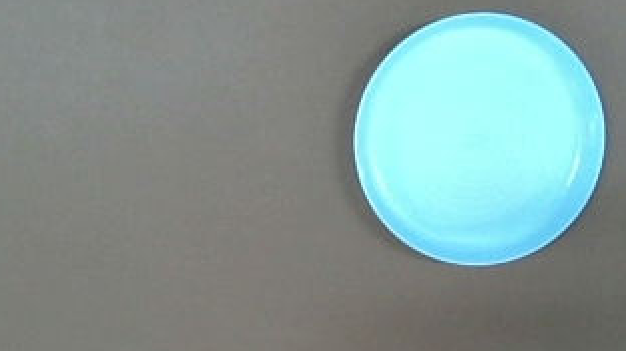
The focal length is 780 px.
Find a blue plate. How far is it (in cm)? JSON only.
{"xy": [480, 111], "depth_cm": 58.2}
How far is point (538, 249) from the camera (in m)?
0.61
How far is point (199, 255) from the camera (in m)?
0.60
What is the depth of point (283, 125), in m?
0.59
